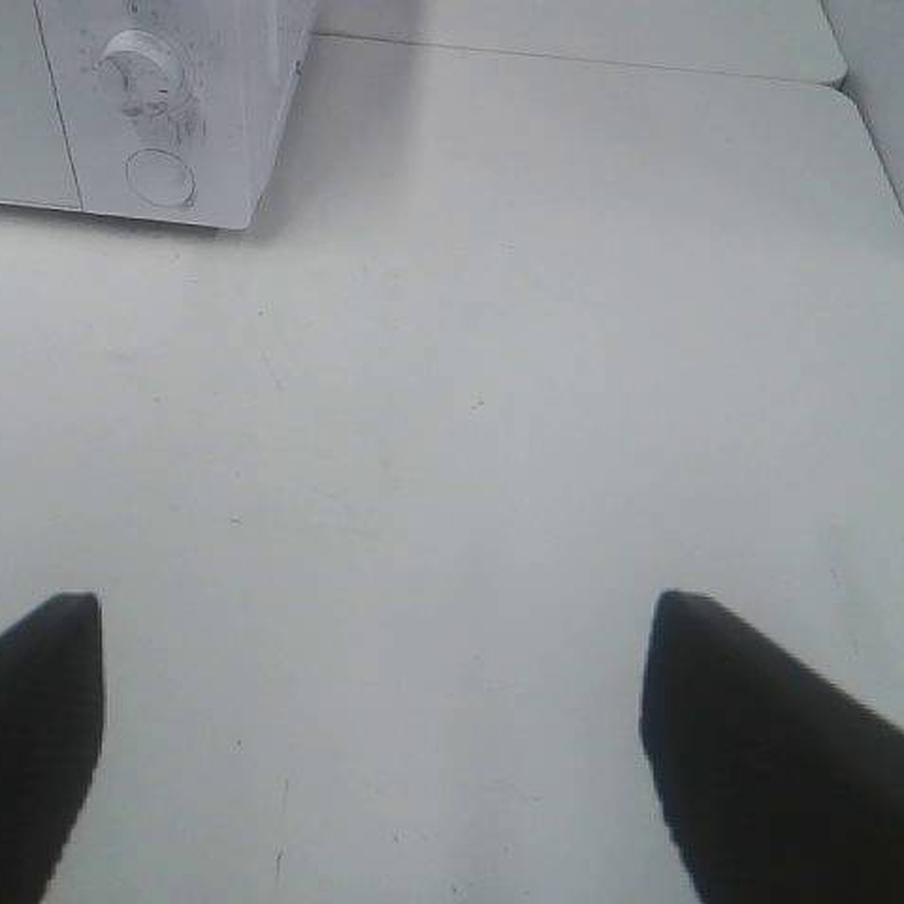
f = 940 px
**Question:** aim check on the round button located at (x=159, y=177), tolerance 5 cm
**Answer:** No.

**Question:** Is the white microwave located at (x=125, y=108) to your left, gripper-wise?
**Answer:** Yes.

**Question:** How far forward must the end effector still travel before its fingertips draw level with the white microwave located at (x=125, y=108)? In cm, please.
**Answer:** Approx. 36.8 cm.

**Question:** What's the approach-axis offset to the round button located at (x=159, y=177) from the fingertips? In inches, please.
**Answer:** Approx. 16.1 in.

